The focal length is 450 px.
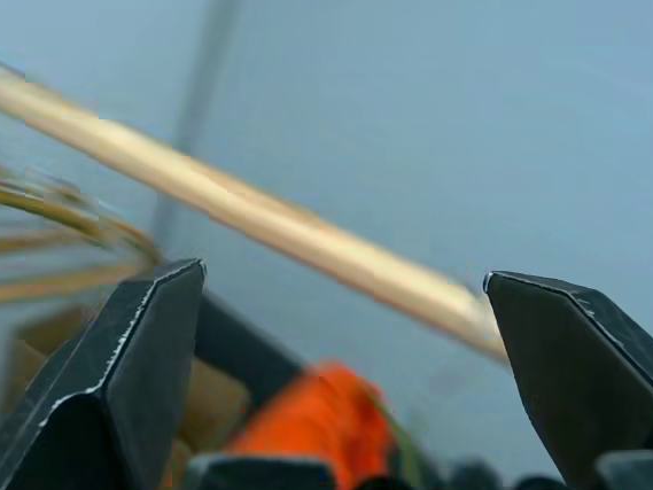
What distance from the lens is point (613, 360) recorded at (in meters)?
0.067

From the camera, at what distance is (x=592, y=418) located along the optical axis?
0.233ft

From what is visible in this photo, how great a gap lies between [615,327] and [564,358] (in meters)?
0.011

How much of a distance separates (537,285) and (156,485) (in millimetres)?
75

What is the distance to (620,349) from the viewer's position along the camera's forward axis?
6.6 cm

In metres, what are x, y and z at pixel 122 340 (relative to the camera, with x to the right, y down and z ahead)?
(-0.029, 0.014, 0.064)

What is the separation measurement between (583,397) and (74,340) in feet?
0.259

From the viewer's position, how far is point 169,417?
0.075 meters

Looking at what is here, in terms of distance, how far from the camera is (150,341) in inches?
2.75

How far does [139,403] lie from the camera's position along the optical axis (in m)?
0.065

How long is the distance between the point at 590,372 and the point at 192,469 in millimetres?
60

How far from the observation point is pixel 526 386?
88 millimetres

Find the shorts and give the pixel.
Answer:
(325, 414)

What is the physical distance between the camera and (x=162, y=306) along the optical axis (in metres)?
0.076

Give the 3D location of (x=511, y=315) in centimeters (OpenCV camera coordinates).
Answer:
(3.9, 1.5, 9.6)
